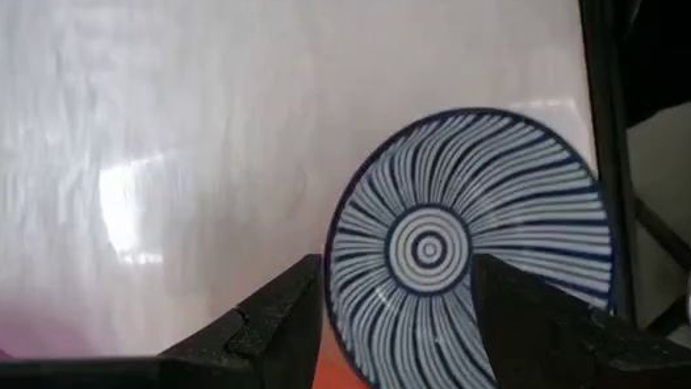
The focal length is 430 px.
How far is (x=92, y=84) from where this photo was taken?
0.203 m

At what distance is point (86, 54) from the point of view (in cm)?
20.3

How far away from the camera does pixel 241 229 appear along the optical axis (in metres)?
0.201

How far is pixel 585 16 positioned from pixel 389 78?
0.392 ft

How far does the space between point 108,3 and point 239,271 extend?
0.462 feet

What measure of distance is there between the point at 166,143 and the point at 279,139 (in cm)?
5.3

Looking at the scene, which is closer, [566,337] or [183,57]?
[566,337]

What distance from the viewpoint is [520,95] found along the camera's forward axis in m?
0.226

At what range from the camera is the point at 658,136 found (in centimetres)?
117.3

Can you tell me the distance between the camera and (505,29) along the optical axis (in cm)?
22.6

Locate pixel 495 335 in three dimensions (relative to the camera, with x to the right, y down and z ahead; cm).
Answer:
(3.2, 3.0, 8.9)

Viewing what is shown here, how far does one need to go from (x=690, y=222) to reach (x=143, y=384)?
1.532m

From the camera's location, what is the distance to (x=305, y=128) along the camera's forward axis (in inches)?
8.11

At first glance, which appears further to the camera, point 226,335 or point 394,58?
point 394,58

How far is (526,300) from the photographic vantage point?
0.077m

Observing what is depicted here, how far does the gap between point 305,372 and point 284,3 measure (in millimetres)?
181

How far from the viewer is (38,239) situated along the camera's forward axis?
198mm

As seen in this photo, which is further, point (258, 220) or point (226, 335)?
point (258, 220)

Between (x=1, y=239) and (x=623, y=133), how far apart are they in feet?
1.044

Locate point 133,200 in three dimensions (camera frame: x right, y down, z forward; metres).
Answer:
(-0.098, 0.003, 0.199)

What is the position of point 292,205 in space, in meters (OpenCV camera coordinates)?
(-0.025, 0.005, 0.204)
